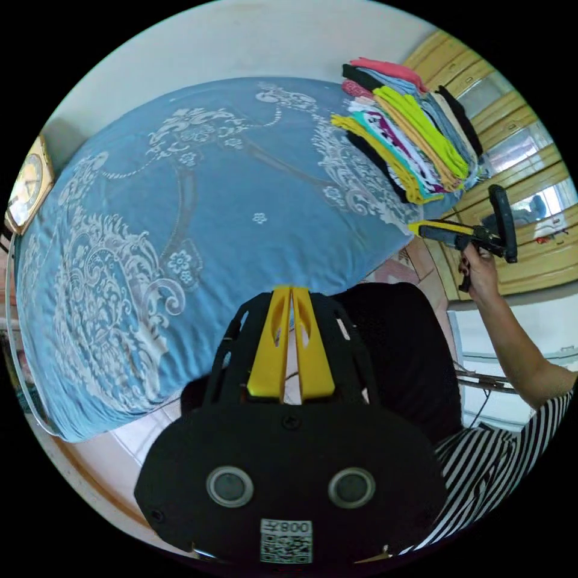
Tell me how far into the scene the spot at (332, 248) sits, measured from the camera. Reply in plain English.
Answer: Somewhere near 303 millimeters.
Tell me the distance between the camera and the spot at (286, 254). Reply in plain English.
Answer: Roughly 281 millimeters.
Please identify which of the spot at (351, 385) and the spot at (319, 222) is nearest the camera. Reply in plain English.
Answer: The spot at (351, 385) is closest.
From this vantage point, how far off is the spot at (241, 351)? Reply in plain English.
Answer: That's 77 millimeters.
